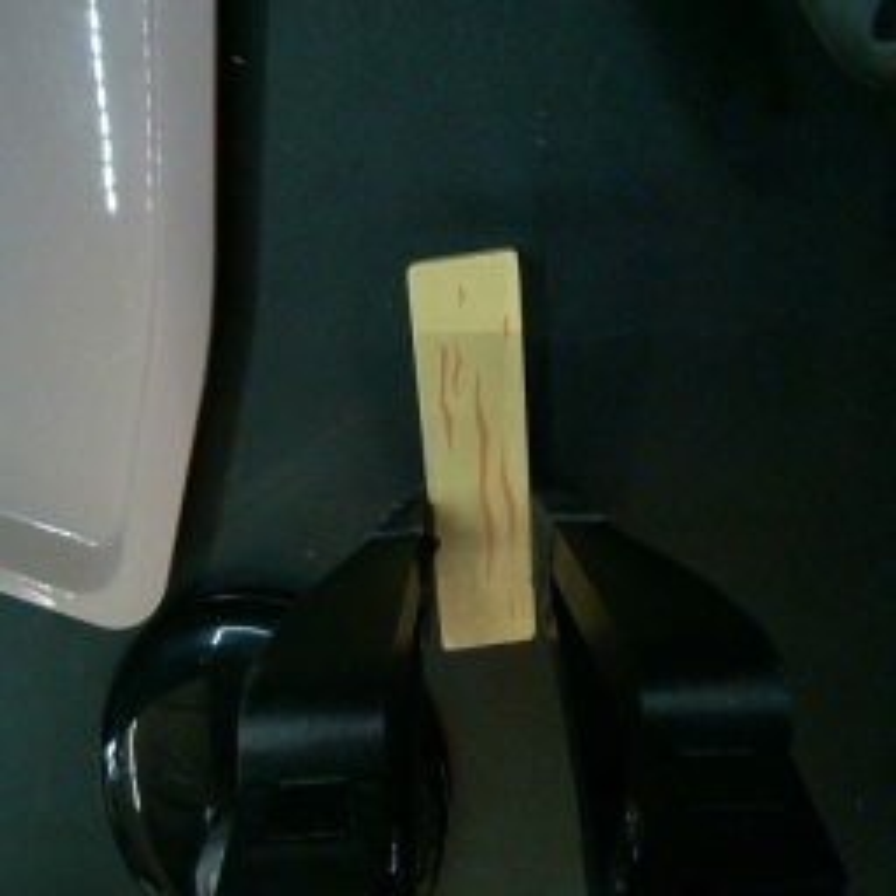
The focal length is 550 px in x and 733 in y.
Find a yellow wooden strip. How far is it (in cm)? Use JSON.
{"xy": [481, 442], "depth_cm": 12.4}
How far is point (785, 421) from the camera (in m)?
0.122
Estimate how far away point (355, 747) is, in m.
0.071
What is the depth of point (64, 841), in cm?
18.9
